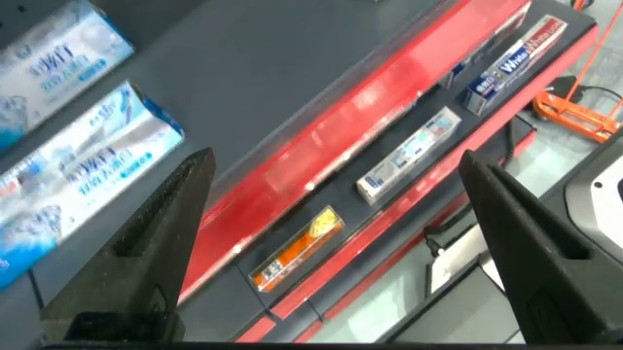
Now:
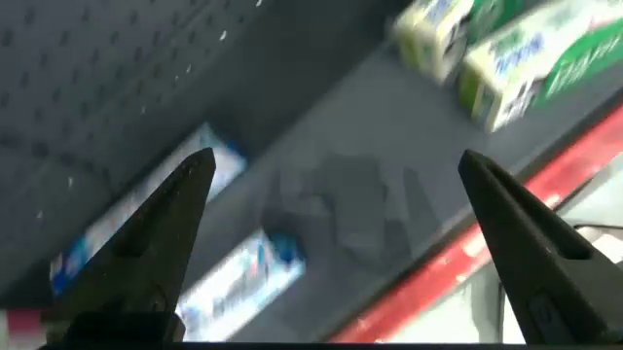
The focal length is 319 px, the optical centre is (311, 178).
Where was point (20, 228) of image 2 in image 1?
out of view
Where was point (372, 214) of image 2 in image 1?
[263, 78]
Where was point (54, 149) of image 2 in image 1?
out of view
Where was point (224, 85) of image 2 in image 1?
out of view
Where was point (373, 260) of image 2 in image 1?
[260, 118]
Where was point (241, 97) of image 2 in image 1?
out of view
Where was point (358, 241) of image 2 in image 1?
[247, 103]
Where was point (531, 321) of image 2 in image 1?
on the gripper
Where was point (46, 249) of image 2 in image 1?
out of view
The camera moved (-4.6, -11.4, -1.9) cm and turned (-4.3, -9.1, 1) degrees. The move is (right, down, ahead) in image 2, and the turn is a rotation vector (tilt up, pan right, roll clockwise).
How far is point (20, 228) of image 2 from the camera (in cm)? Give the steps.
Same point in image 1: out of view, so can't triangulate
Estimated depth ≈ 35.9 cm
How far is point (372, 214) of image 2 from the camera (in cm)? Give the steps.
Same point in image 1: (263, 78)
Lens distortion: small
With the camera's turn undone = (263, 78) rotated by (4.3, 9.1, -1) degrees = (311, 53)
Parallax in y = 53 - 214 = -161 px
Pixels from centre = 53 - 178 = -125 px
Depth = (focal length * move down - pixels from centre * move ahead) / parallax = (319 * (-11.4) - (-125) * (-1.9)) / (-161) = (-3636.6 - 237.5) / (-161) = -3874.1 / (-161) = 24.1 cm
